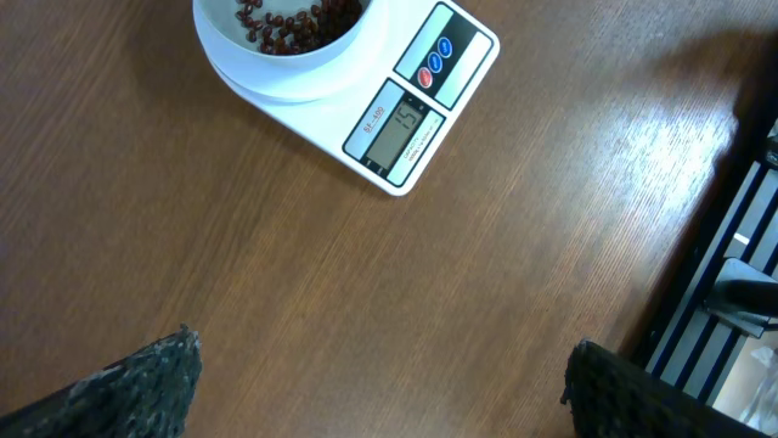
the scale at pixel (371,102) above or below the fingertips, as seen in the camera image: above
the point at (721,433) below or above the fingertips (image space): below
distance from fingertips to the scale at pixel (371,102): 24 centimeters
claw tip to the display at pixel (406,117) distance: 24 centimeters
